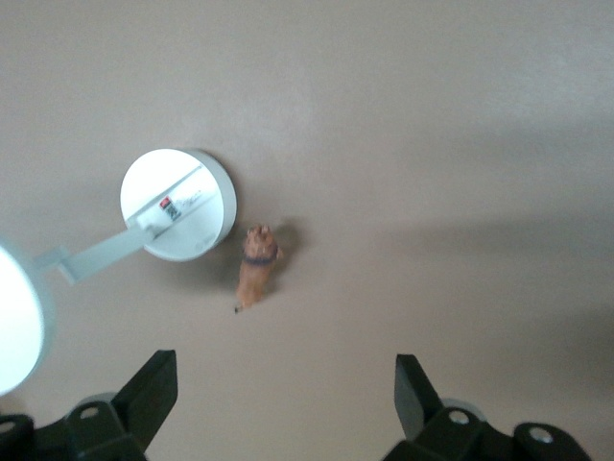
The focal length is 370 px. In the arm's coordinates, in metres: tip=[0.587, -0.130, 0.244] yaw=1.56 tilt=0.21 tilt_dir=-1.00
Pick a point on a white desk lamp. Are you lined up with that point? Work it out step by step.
White desk lamp: at (177, 197)
Going straight down, the gripper lands at: (339, 246)
Gap right in the image ~ -0.170 m
Gap up in the image ~ 0.056 m
Image right, in the arm's axes = (cos(yaw), sin(yaw)) = (cos(1.56), sin(1.56)) = (0.011, 1.000)
Image up, in the arm's axes = (-sin(yaw), cos(yaw)) = (-1.000, 0.011)
Move = gap right * image right + gap up * image up = -0.170 * (0.011, 1.000) + 0.056 * (-1.000, 0.011) = (-0.058, -0.169) m
Goal = tip + move = (0.587, -0.130) + (-0.058, -0.169) = (0.529, -0.299) m
Length of the move = sqrt((-0.058)**2 + (-0.169)**2) = 0.179 m
Lined up (within 0.02 m)? 0.179 >= 0.02, so no
